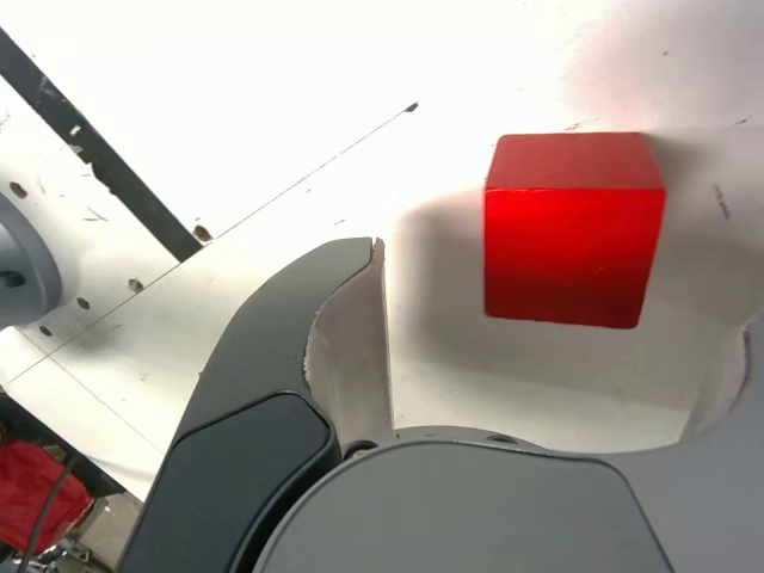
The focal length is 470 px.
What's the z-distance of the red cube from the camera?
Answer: 10.3 cm
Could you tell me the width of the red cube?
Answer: 3.7 cm
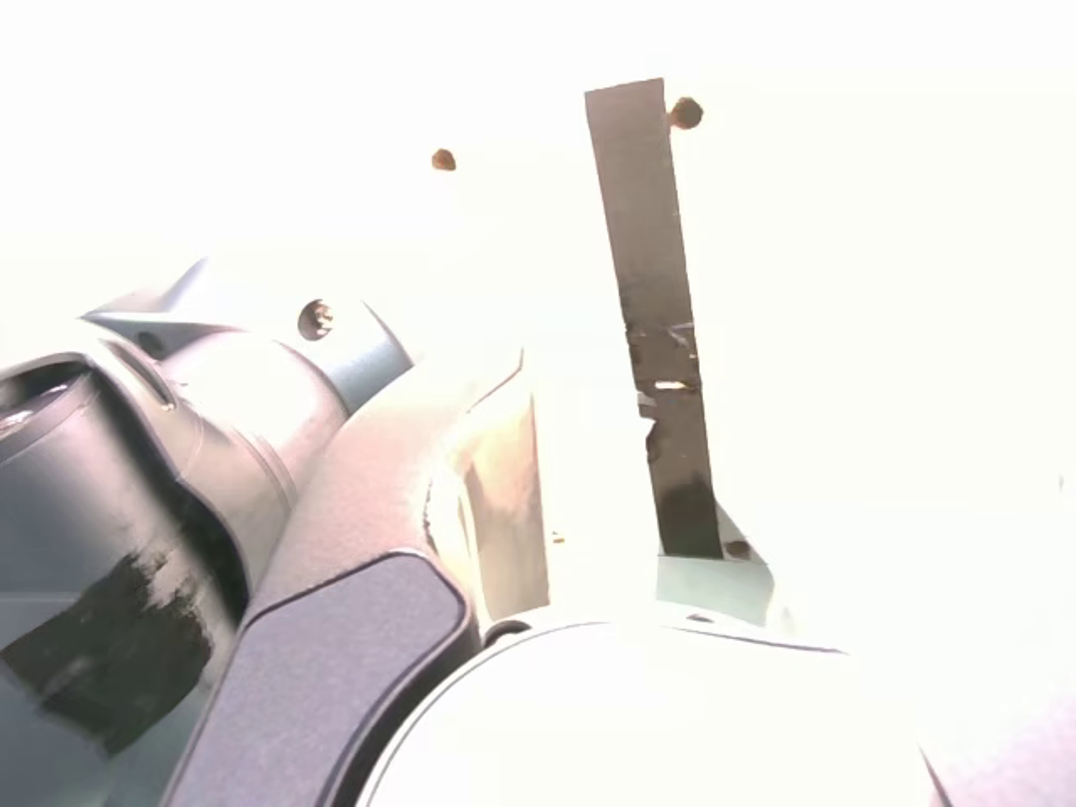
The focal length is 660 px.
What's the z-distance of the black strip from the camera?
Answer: 18.2 cm
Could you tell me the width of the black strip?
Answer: 1.9 cm
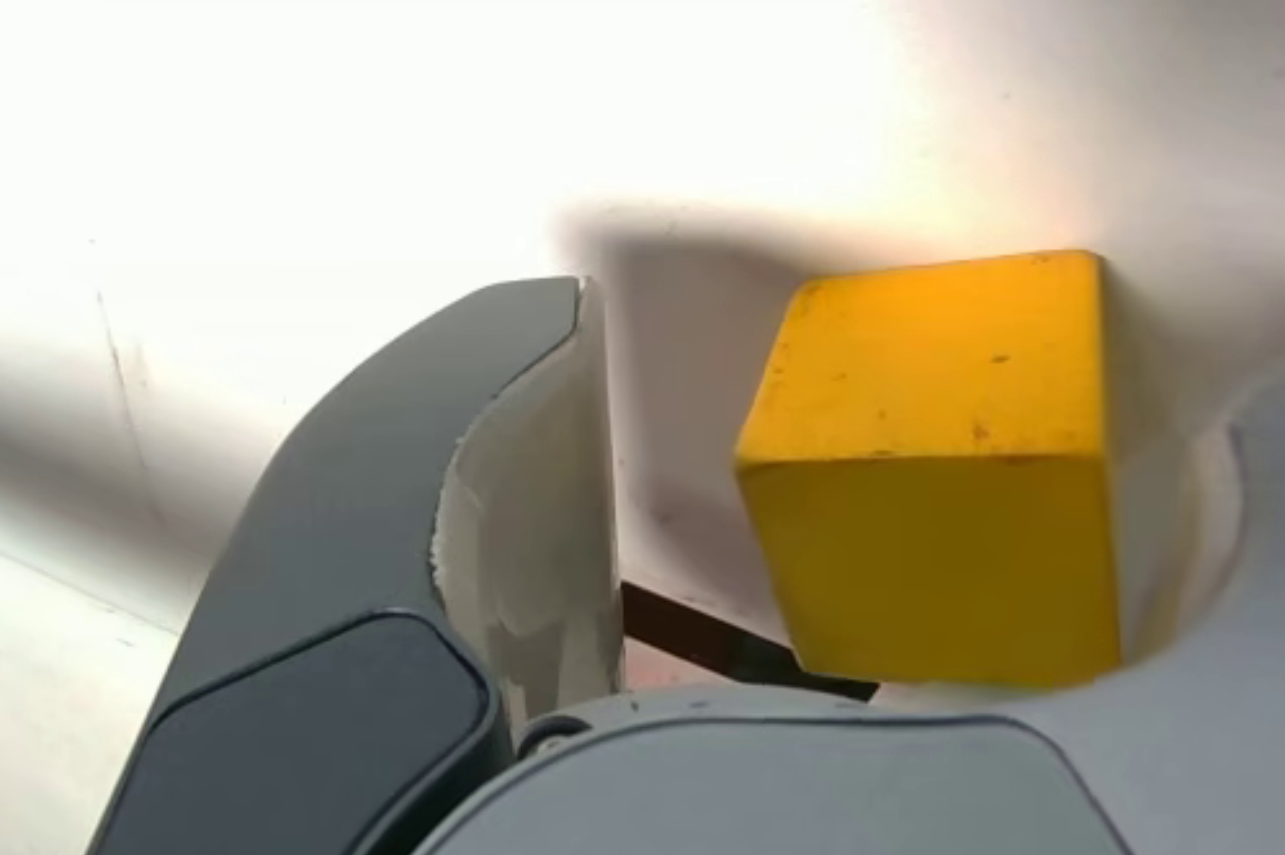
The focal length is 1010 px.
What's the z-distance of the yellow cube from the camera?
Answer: 10.5 cm
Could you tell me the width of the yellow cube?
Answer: 3.8 cm
